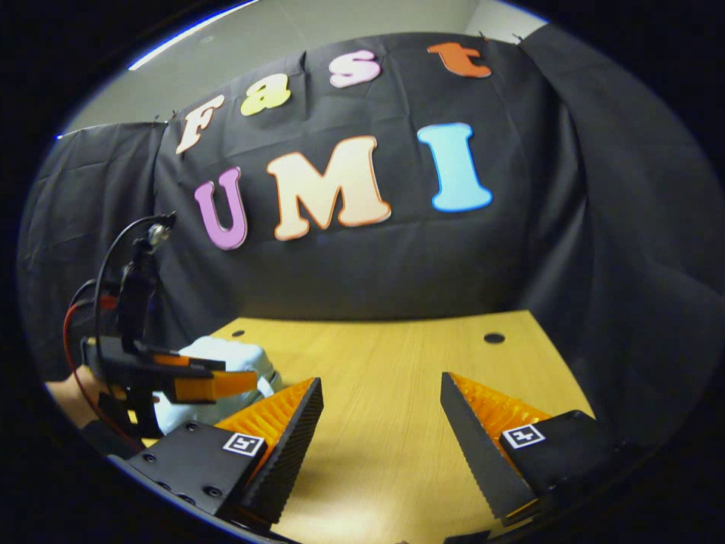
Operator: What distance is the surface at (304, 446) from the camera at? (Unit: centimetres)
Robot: 8.9 centimetres.
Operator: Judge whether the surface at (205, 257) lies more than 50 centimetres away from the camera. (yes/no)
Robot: Yes.
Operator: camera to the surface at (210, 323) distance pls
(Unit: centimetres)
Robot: 94.1 centimetres.
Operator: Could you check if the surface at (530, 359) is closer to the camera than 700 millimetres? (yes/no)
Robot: Yes.
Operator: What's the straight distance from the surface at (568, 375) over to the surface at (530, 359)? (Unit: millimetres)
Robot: 110 millimetres.
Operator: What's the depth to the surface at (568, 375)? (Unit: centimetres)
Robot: 31.9 centimetres.
